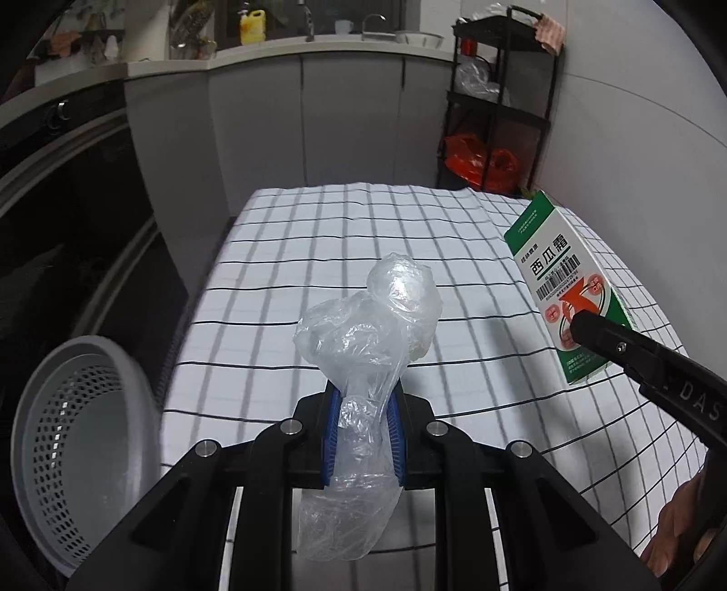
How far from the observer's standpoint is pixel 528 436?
0.565 ft

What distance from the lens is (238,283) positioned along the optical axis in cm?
27.9

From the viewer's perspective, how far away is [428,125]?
86.7 cm

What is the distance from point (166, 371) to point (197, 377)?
0.529 m

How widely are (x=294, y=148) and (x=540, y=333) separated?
3.266 ft

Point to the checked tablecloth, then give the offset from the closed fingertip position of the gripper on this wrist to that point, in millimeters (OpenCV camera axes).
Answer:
(318,254), offset (-53, -92, 186)

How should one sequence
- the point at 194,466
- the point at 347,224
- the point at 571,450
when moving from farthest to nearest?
the point at 347,224
the point at 571,450
the point at 194,466

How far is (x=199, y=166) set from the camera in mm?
727

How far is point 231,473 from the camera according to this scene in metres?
0.063

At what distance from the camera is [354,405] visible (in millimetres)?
94

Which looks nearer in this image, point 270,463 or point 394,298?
point 270,463

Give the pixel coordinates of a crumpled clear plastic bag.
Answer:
(368,328)

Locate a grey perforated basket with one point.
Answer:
(77,450)

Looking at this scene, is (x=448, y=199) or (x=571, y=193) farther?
(x=571, y=193)

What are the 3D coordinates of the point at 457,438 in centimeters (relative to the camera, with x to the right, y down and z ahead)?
(2.8, 4.0, 7.4)

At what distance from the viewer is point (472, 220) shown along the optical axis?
1.290 feet

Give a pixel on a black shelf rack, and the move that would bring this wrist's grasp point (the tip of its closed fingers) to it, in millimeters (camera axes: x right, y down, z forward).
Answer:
[495,104], offset (339, -550, 394)

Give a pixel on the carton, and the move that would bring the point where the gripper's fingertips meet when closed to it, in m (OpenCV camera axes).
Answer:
(567, 287), offset (0.121, -0.045, 0.004)

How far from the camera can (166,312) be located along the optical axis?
59.4 cm

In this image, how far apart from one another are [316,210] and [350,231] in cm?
7.8

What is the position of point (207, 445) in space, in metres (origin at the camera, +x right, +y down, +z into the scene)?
(-0.046, 0.041, 0.065)

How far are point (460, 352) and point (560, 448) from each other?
12.5 cm
